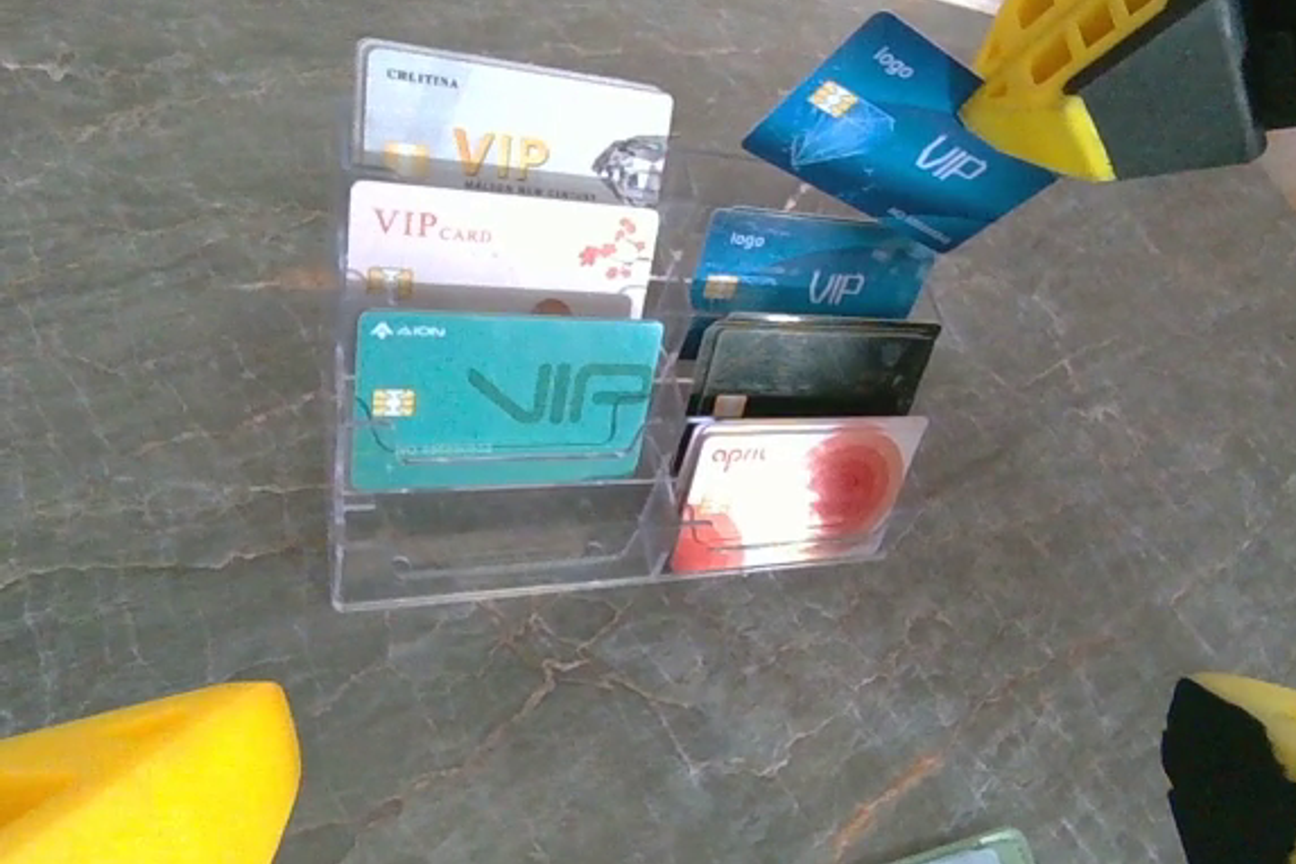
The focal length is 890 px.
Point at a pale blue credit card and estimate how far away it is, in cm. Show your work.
Position in the image: (469, 399)
Edge pixels: (356, 398), (647, 411)
Span in pixels = sqrt((647 - 356)^2 + (411 - 398)^2) = 291 px
True span: about 8.5 cm
Distance from the camera = focal length * true span / span in pixels = 890 * 8.5 / 291 = 26.0 cm
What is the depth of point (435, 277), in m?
0.24
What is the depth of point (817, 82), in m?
0.22
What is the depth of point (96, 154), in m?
0.31
